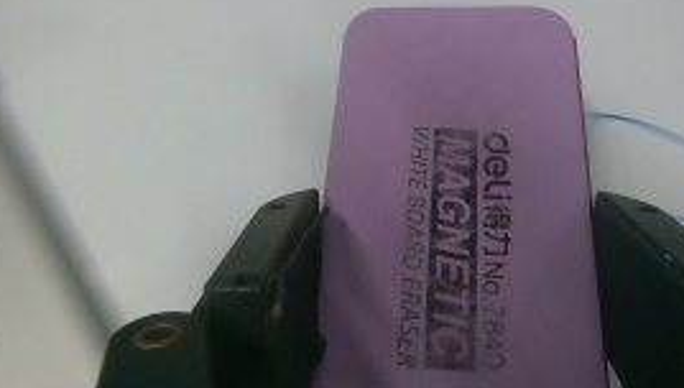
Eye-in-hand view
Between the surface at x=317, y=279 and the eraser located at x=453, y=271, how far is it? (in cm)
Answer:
around 2.0cm
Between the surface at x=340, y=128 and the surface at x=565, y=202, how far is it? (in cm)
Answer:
around 3.9cm
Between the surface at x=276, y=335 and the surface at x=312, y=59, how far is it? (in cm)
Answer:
around 10.4cm
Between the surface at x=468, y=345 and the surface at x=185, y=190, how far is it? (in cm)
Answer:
around 9.0cm
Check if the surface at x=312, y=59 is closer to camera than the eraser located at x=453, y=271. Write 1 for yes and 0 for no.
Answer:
0
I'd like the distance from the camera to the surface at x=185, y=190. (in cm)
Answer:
around 14.4cm
